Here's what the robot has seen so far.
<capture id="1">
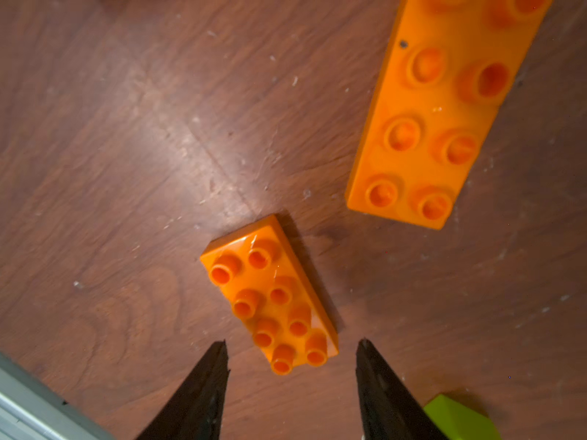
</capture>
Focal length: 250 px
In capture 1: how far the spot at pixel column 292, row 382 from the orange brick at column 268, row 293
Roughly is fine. Roughly 7 cm.
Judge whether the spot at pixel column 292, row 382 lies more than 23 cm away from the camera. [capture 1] no
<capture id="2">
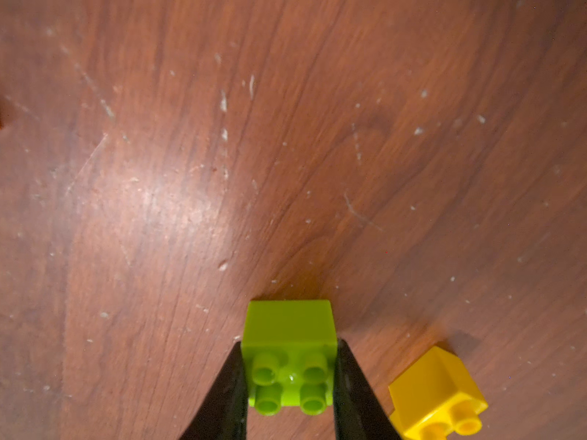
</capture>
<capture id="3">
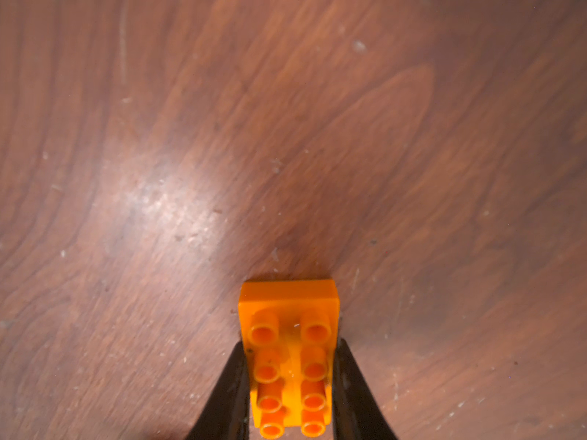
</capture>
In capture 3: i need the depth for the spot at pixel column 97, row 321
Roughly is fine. Maybe 9 cm.
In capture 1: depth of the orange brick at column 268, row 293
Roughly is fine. Close to 9 cm.
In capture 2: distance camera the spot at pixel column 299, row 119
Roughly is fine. 7 cm, roughly.
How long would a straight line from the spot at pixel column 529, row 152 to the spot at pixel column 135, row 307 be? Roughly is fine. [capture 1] Around 17 cm.
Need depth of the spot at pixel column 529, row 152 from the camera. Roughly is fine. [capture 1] It's roughly 8 cm from the lens.
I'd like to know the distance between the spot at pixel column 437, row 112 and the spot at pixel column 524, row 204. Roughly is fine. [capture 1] 5 cm
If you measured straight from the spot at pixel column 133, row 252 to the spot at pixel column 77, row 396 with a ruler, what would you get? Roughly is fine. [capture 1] Close to 13 cm.
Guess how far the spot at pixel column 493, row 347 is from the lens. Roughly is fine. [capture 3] I'd say 10 cm.
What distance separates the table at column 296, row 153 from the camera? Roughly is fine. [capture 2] It's 7 cm away.
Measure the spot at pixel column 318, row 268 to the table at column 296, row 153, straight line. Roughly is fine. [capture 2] Somewhere around 4 cm.
